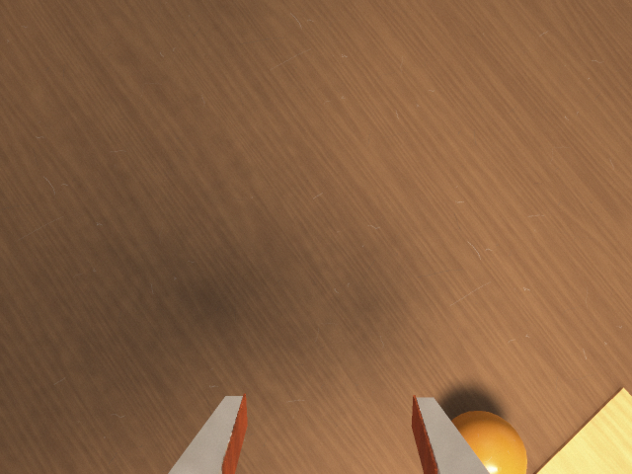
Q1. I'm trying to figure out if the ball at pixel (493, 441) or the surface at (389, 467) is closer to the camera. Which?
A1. ball at pixel (493, 441)

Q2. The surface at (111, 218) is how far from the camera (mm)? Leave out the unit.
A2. 257

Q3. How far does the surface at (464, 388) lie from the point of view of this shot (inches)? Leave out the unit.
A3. 9.9

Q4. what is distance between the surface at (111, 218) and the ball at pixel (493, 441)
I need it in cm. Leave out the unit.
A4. 22.2

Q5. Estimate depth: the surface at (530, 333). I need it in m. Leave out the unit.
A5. 0.257

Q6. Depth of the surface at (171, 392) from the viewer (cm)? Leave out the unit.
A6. 24.7

